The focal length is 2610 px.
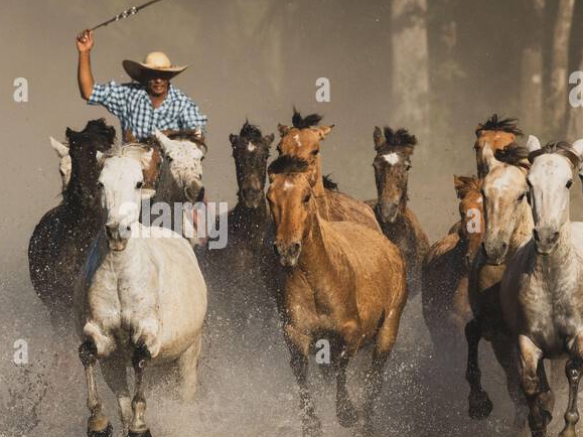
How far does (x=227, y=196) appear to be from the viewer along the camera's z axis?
36759 mm

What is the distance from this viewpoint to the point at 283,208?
16941 mm

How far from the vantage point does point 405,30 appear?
40.7 m

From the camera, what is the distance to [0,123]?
58.8 metres

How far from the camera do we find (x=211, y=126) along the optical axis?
53.4 meters

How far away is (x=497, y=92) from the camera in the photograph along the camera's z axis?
49280mm

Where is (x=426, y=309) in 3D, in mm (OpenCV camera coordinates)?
(1036, 701, 20120)

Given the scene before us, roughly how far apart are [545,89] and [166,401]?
30268mm

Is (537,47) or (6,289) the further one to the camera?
(537,47)

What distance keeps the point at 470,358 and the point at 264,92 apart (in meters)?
40.7

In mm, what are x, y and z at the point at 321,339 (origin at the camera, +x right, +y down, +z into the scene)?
(204, 818, 17609)

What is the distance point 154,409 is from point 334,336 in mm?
1539

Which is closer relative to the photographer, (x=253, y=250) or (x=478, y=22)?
(x=253, y=250)

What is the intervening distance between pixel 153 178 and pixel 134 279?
73.0 inches

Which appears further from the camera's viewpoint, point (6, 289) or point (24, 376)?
point (6, 289)

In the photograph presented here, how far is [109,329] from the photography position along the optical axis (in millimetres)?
15870

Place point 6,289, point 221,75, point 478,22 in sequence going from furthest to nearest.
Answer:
point 221,75 > point 478,22 > point 6,289

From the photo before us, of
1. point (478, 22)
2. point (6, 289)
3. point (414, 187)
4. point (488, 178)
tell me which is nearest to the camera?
point (488, 178)

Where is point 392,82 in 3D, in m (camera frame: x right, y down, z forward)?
(1.59, -2.15, 41.35)

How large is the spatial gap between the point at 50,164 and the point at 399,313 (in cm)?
3190

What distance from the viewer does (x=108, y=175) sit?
1541 cm

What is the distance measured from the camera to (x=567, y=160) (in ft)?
53.0

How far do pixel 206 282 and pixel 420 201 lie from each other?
20.2 m
